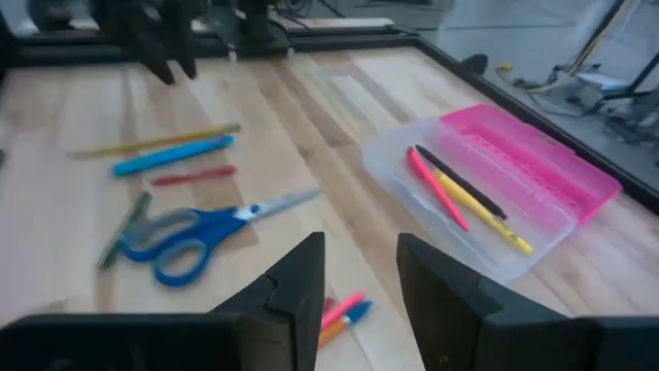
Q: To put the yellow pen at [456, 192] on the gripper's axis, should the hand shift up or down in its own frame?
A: down
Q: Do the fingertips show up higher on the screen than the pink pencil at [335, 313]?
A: yes
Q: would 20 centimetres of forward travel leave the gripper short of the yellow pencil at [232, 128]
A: yes
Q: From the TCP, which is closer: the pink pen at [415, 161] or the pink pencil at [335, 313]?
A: the pink pencil
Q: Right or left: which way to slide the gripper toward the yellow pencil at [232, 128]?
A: left
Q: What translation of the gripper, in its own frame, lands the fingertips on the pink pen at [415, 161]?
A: right: 9.5 centimetres / down: 6.0 centimetres / forward: 31.0 centimetres
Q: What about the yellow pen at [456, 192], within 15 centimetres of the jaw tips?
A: no
